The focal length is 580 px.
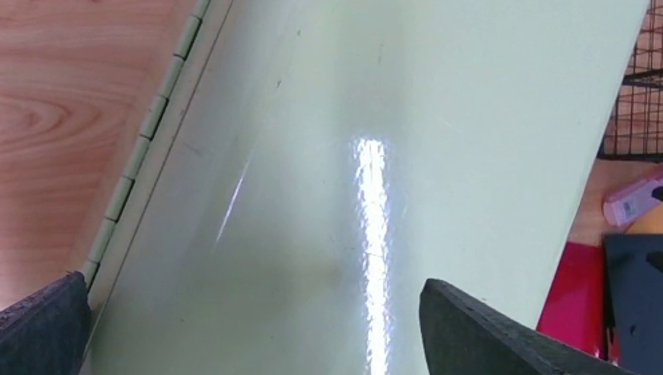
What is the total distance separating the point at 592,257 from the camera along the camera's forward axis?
467 millimetres

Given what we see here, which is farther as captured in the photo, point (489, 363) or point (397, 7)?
point (397, 7)

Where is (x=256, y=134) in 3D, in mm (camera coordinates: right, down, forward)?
(-19, -13, 142)

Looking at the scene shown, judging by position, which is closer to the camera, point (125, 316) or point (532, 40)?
point (125, 316)

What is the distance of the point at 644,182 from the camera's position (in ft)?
1.568

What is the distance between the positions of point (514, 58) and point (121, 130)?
0.218 metres

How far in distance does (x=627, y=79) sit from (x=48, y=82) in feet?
1.374

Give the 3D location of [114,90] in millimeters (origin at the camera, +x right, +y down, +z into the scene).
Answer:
(-122, -55, 317)

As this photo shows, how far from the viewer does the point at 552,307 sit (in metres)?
0.448

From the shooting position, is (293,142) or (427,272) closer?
(293,142)

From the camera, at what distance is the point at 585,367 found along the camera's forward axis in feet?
0.312

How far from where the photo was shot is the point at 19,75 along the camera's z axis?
0.296 metres

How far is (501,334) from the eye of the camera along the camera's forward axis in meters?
0.108

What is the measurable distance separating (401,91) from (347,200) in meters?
0.034

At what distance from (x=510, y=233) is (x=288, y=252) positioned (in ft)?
0.271

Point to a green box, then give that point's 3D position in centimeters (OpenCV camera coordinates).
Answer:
(378, 97), at (1.2, -2.4, 16.0)

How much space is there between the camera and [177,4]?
0.333m

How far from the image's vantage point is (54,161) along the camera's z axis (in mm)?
303
